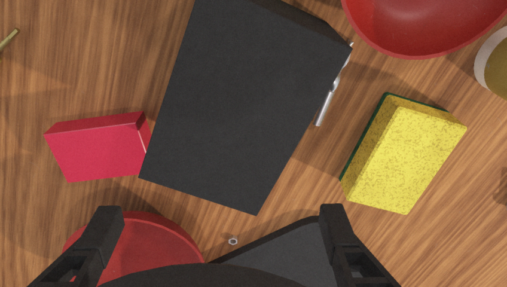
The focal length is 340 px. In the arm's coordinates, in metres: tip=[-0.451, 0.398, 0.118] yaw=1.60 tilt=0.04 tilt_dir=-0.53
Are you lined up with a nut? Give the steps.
Nut: pixel (232, 241)
Where the gripper would land: (232, 122)
Offset right in the picture ≈ -0.008 m
Offset up in the picture ≈ -0.193 m
Picture right, in the arm's axes = (cos(yaw), sin(yaw)) = (cos(1.60), sin(1.60)) = (-0.029, 1.000)
Picture up, in the arm's axes = (-sin(yaw), cos(yaw)) = (-1.000, -0.029)
Move = offset right · picture right + offset up · picture up = -0.008 · (-0.029, 1.000) + (-0.193) · (-1.000, -0.029) = (0.193, -0.002) m
Target = tip + move = (-0.451, 0.398) + (0.193, -0.002) = (-0.258, 0.396) m
Distance to move = √(0.193² + (-0.002)²) = 0.193 m
Lined up (within 0.02 m)? 0.193 ≥ 0.02, so no
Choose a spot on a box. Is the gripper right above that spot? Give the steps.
Box: pixel (241, 99)
Where the gripper would land: (232, 122)
Offset right in the picture ≈ 0.005 m
Offset up in the picture ≈ 0.016 m
Picture right, in the arm's axes = (cos(yaw), sin(yaw)) = (cos(1.60), sin(1.60)) = (-0.029, 1.000)
Picture up, in the arm's axes = (-sin(yaw), cos(yaw)) = (-1.000, -0.029)
Move = offset right · picture right + offset up · picture up = 0.005 · (-0.029, 1.000) + 0.016 · (-1.000, -0.029) = (-0.016, 0.005) m
Target = tip + move = (-0.451, 0.398) + (-0.016, 0.005) = (-0.467, 0.403) m
Distance to move = √((-0.016)² + 0.005²) = 0.017 m
Lined up (within 0.02 m)? 0.017 < 0.02, so yes
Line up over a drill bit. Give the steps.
Drill bit: pixel (329, 97)
Where the gripper would land: (232, 122)
Offset right in the picture ≈ 0.079 m
Offset up in the picture ≈ -0.013 m, ignoring height (the point only appears above the landing spot because of the viewpoint)
Picture right, in the arm's axes = (cos(yaw), sin(yaw)) = (cos(1.60), sin(1.60)) = (-0.029, 1.000)
Picture up, in the arm's axes = (-sin(yaw), cos(yaw)) = (-1.000, -0.029)
Move = offset right · picture right + offset up · picture up = 0.079 · (-0.029, 1.000) + (-0.013) · (-1.000, -0.029) = (0.011, 0.079) m
Target = tip + move = (-0.451, 0.398) + (0.011, 0.079) = (-0.440, 0.477) m
Distance to move = √(0.011² + 0.079²) = 0.080 m
Already lined up (within 0.02 m)? 0.080 ≥ 0.02, so no
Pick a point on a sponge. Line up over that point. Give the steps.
Sponge: pixel (399, 153)
Where the gripper would land: (232, 122)
Offset right in the picture ≈ 0.139 m
Offset up in the picture ≈ -0.052 m
Picture right, in the arm's axes = (cos(yaw), sin(yaw)) = (cos(1.60), sin(1.60)) = (-0.029, 1.000)
Picture up, in the arm's axes = (-sin(yaw), cos(yaw)) = (-1.000, -0.029)
Move = offset right · picture right + offset up · picture up = 0.139 · (-0.029, 1.000) + (-0.052) · (-1.000, -0.029) = (0.048, 0.141) m
Target = tip + move = (-0.451, 0.398) + (0.048, 0.141) = (-0.403, 0.539) m
Distance to move = √(0.048² + 0.141²) = 0.149 m
Already lined up (within 0.02 m)? 0.149 ≥ 0.02, so no
